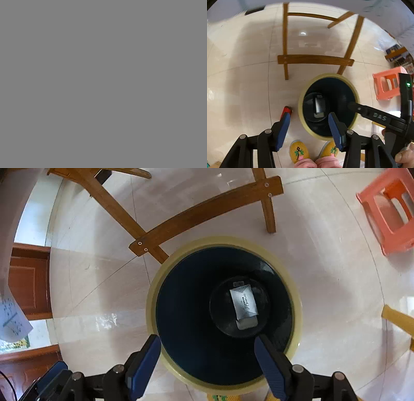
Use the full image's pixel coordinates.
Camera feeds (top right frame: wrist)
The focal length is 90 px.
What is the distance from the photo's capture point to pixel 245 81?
1.543 ft

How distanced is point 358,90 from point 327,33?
1.724 feet

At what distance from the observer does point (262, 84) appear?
49.4 cm

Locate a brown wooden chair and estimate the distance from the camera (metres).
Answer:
(315, 60), 0.428 metres

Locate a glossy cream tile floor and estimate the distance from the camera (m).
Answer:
(235, 88), 0.445 m

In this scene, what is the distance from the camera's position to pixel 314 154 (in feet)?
1.446

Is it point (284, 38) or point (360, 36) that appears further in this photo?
point (360, 36)

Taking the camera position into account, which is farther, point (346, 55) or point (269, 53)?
point (269, 53)

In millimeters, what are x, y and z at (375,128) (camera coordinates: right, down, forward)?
(588, 374, 572)

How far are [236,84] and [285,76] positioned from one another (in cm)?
34.7

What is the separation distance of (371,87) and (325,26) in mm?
683

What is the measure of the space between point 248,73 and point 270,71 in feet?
0.519

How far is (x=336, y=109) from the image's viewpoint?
0.465 metres

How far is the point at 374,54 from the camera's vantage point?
78.6 centimetres

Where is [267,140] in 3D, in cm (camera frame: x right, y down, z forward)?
(-3.5, 4.5, 5.6)

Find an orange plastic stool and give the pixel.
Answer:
(386, 86)

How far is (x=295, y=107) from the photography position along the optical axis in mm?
503

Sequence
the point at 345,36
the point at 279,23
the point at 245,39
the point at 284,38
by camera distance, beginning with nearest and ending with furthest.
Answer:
the point at 284,38, the point at 245,39, the point at 279,23, the point at 345,36

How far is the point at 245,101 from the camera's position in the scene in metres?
0.445

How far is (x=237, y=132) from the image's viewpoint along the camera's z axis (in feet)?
1.233
